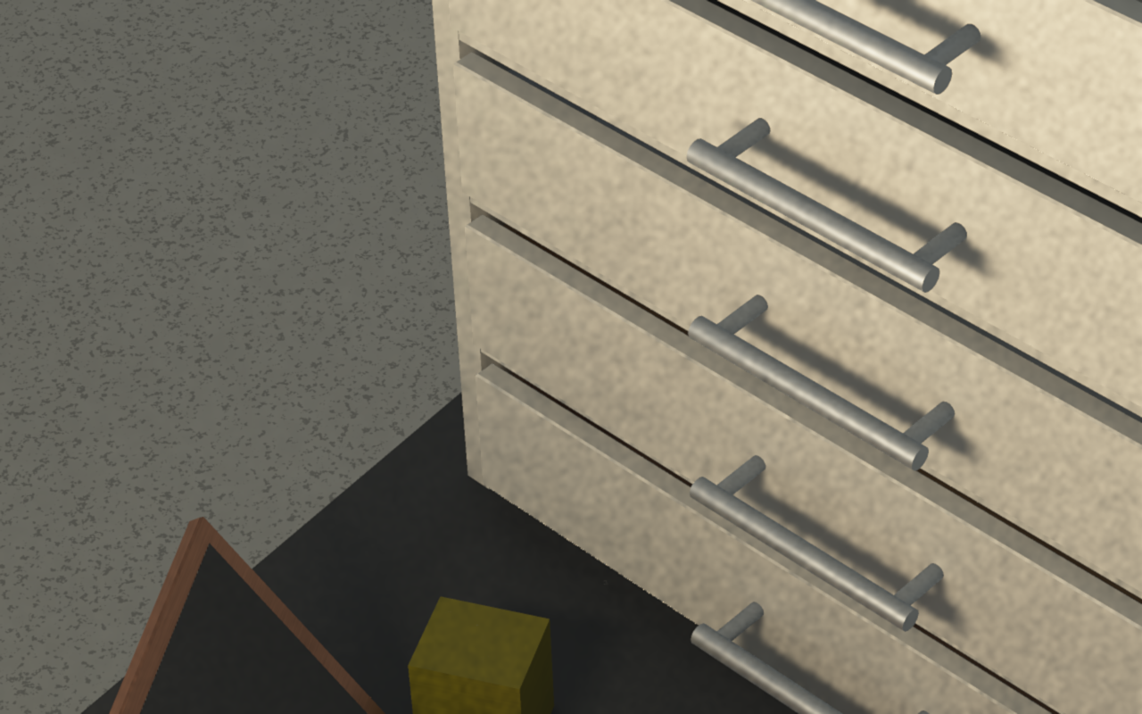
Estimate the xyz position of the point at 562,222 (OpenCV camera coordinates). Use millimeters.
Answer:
(-4, -61, 1401)

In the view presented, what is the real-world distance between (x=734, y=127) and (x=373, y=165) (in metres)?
1.952

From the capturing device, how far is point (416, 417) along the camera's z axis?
2.920 meters

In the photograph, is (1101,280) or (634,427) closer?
(1101,280)

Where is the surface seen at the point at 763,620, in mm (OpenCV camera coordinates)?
(90, 123, 1453)

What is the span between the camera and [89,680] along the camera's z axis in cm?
268.5

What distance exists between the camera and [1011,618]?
131.4cm

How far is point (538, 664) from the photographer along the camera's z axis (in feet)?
4.720

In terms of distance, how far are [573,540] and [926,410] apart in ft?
0.996

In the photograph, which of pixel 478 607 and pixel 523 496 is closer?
pixel 478 607

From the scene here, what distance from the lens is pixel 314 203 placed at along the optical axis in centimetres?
316.3

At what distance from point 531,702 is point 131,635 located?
1.339 m

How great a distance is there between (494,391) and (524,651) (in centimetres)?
14.9

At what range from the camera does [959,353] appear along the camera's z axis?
1.247 metres

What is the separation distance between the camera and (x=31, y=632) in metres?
2.730

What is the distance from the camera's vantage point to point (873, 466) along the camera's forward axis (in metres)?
1.330

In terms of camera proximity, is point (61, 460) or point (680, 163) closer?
point (680, 163)

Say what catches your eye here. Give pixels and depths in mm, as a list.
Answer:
- block (482, 662): 1425 mm
